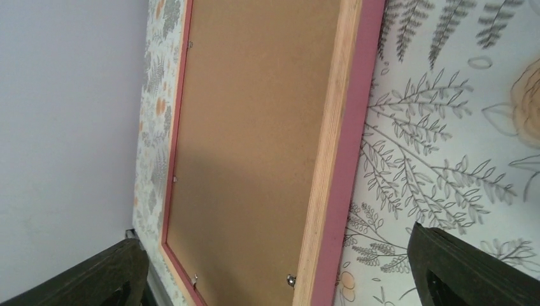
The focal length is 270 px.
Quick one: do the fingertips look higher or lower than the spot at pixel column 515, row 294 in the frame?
higher

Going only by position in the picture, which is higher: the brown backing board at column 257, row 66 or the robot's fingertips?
the brown backing board at column 257, row 66

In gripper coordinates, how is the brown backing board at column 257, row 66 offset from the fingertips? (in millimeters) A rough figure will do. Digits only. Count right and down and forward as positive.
-20, -37, +190

